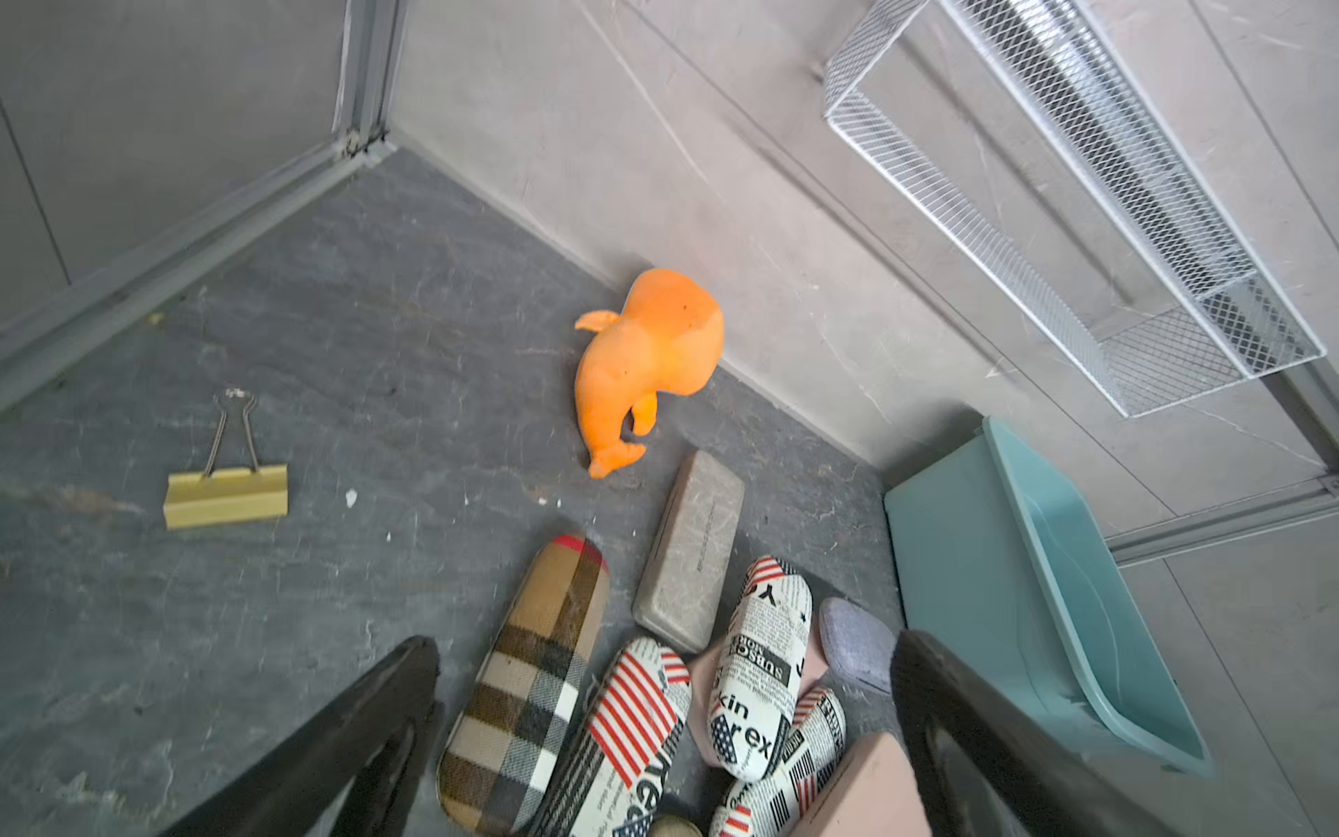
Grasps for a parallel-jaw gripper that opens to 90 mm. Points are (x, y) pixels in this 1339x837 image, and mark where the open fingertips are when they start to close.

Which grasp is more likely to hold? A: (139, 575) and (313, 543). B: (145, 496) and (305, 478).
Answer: B

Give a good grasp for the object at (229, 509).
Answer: [[117, 505], [324, 477]]

